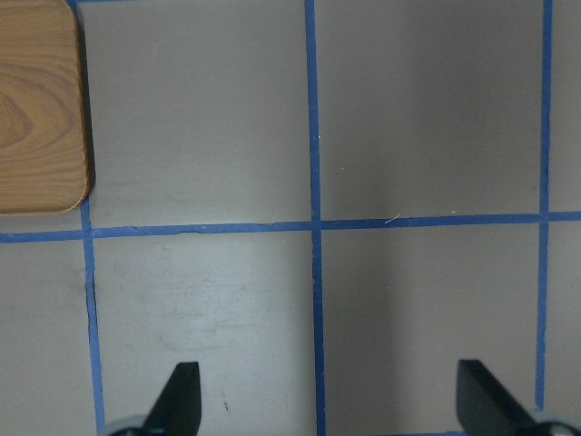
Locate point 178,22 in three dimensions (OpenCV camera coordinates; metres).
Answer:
(-0.118, -0.198, 0.425)

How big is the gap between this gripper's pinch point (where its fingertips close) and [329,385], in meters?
0.323

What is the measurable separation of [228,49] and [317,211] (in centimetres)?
18.9

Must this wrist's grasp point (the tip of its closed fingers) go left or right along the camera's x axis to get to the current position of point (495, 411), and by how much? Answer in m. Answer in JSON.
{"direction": "right", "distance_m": 0.045}

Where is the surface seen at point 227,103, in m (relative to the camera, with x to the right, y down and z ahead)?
(-0.069, -0.117, 0.432)

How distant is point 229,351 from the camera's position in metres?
0.453

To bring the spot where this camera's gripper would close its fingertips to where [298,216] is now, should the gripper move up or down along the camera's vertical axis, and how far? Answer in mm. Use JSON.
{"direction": "up", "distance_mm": 59}

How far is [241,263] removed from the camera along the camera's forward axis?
446 mm

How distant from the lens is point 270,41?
427 mm

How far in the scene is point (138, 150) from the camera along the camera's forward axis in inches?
17.14

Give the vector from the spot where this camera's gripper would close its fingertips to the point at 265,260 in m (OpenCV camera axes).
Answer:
(-0.043, -0.013, 0.285)

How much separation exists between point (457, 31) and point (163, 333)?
440 millimetres

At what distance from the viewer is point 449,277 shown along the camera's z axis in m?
0.448

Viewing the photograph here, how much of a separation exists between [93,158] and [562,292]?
0.516 m

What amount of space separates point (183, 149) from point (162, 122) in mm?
35

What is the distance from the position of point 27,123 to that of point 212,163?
0.193 meters

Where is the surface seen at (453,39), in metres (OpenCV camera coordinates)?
(0.162, -0.181, 0.428)

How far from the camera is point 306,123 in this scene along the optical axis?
1.424 ft

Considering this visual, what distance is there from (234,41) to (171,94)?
8.4 centimetres

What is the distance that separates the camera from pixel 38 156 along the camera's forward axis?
1.417ft

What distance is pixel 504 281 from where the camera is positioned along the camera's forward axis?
0.448 meters

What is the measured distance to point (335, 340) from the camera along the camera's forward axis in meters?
0.453
